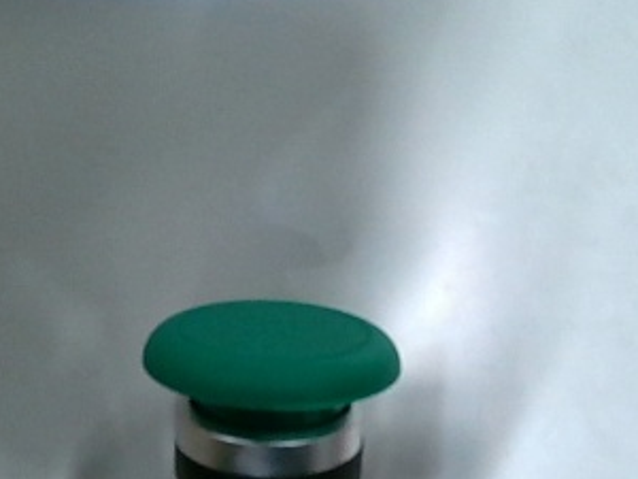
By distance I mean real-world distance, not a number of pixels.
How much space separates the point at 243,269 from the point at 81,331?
0.041 m

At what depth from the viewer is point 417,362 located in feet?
0.683

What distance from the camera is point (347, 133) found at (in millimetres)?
201

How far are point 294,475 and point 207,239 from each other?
9.0 cm

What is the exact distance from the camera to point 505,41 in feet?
0.675

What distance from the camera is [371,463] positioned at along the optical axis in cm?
20.8

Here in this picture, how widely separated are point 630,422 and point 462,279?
61mm

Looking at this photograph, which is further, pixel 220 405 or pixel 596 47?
pixel 596 47

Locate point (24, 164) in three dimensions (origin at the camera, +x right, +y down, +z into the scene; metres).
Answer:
(-0.068, -0.017, 0.194)

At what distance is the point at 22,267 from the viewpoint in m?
0.195

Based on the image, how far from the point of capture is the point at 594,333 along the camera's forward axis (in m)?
0.213

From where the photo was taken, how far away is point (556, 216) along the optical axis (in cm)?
21.0

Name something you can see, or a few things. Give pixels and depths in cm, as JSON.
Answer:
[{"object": "button", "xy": [275, 358], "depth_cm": 12.1}]

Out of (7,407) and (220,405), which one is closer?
(220,405)

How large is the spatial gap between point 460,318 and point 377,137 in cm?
5.0

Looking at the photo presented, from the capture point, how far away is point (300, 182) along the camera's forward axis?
0.201m

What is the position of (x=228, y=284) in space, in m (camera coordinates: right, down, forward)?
(-0.022, 0.011, 0.199)

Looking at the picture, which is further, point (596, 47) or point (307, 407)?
point (596, 47)
